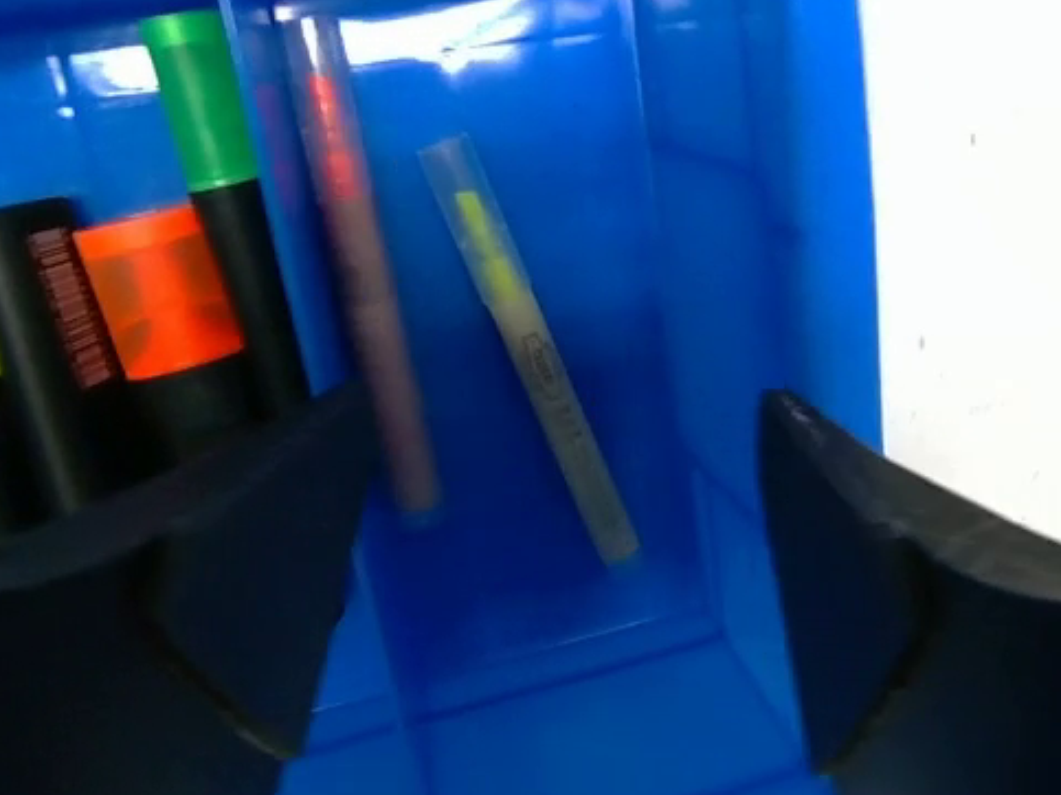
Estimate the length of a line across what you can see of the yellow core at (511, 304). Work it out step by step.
Actual size ≈ 12.0 cm
Opposite edges: (440, 141), (623, 559)
Size in pixels = √((623 − 440)² + (559 − 141)²) = 456 px
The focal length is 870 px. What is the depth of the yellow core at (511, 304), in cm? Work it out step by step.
Distance from the camera = focal length × actual size ÷ size in pixels = 870 × 12.0 ÷ 456 = 22.9 cm
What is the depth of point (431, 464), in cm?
21.3
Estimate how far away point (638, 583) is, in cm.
23.8
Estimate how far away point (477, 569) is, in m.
0.226
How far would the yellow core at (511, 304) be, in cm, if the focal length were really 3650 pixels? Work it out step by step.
Distance from the camera = focal length × actual size ÷ size in pixels = 3650 × 12.0 ÷ 456 = 96.1 cm
